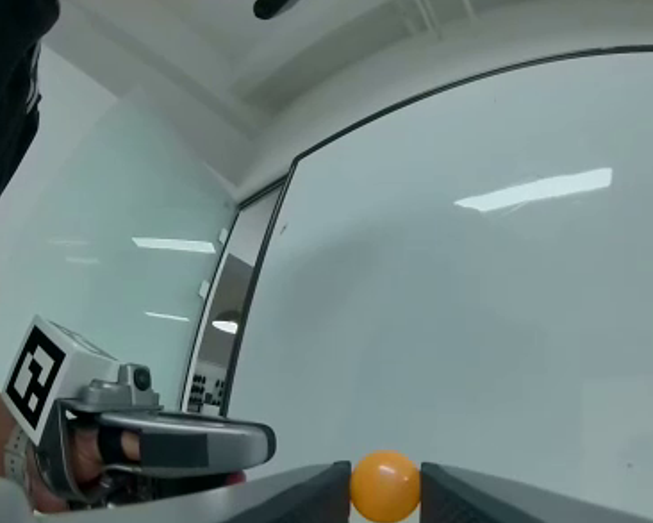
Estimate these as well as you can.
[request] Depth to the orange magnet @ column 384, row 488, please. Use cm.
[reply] The orange magnet @ column 384, row 488 sits 7.6 centimeters from the camera.
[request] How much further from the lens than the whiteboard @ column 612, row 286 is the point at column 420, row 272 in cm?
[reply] From the viewpoint, the point at column 420, row 272 is farther than the whiteboard @ column 612, row 286 by approximately 12.1 centimeters.
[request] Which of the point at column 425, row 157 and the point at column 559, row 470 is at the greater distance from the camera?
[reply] Looking at the point at column 425, row 157 and the point at column 559, row 470, the one further back is the point at column 425, row 157.
